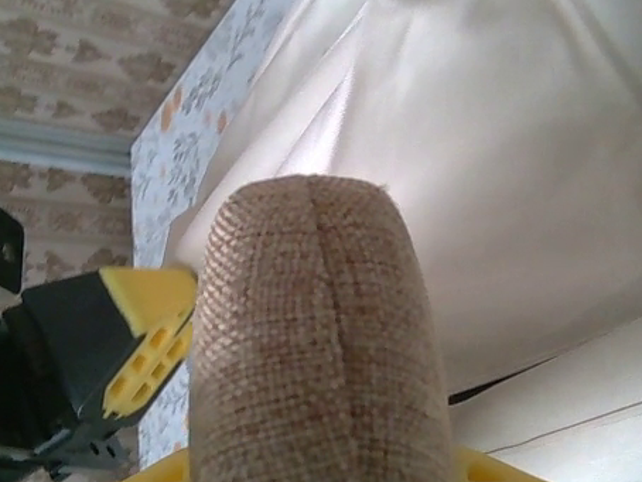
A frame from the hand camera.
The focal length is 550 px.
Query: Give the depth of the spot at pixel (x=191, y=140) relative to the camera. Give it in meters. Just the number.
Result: 0.613
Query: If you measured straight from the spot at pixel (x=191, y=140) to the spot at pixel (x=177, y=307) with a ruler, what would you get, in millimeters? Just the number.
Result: 418
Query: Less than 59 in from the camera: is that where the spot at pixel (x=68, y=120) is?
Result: Yes
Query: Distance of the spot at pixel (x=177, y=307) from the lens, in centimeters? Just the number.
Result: 22.7
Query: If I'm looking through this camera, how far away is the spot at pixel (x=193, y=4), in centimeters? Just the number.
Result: 59.1
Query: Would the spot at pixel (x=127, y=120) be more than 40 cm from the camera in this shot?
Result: Yes
